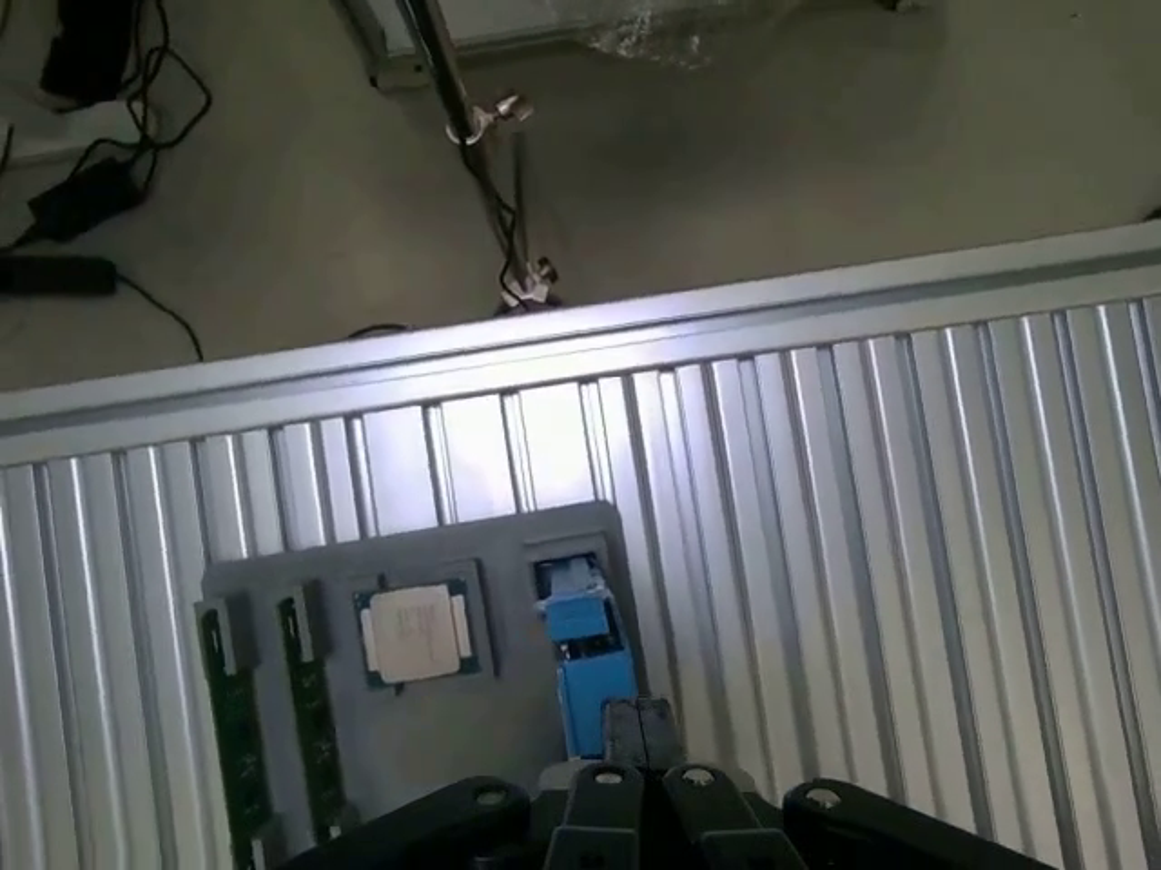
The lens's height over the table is 14 in.
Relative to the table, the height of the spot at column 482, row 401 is 0 in.
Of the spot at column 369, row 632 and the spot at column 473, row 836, the spot at column 473, row 836 is higher.
